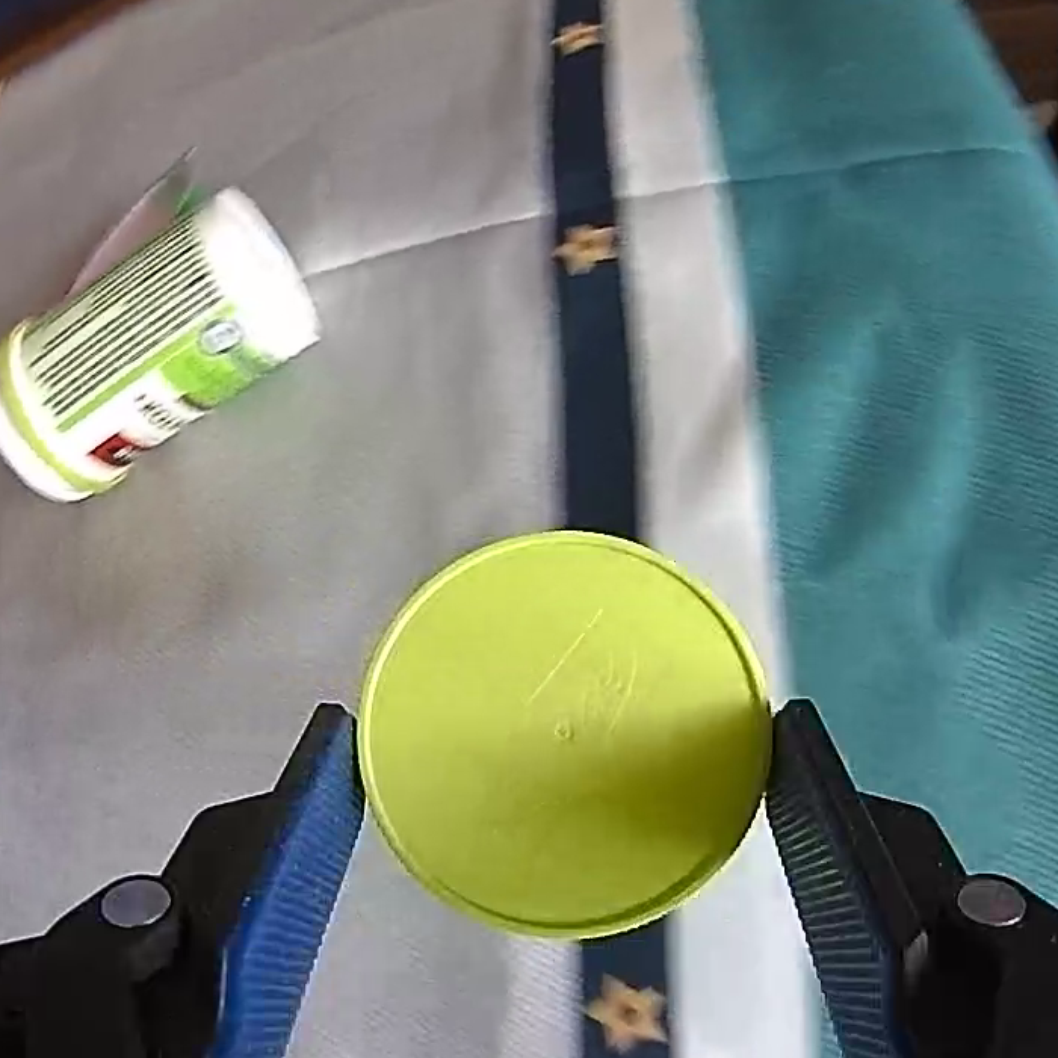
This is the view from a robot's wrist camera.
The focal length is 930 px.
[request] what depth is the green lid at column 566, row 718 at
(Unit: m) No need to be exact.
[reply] 0.12
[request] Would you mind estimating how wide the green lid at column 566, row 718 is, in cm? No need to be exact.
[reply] 5
